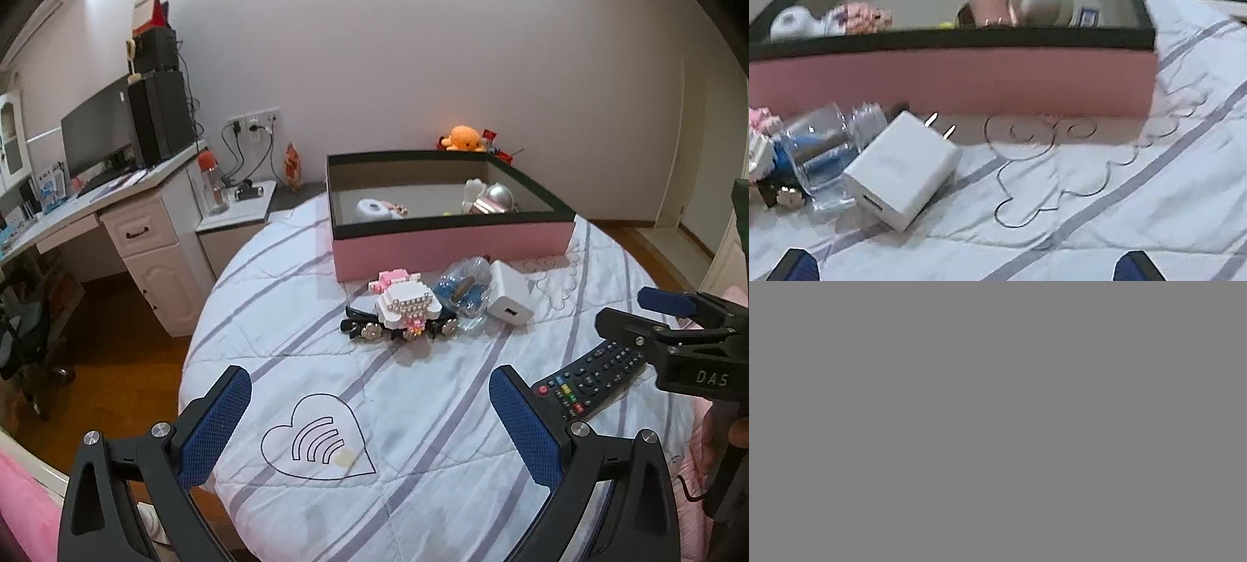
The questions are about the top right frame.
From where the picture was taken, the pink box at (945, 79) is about 10 inches away.
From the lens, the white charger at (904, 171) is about 8 inches away.
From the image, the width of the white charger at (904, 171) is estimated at 2 inches.
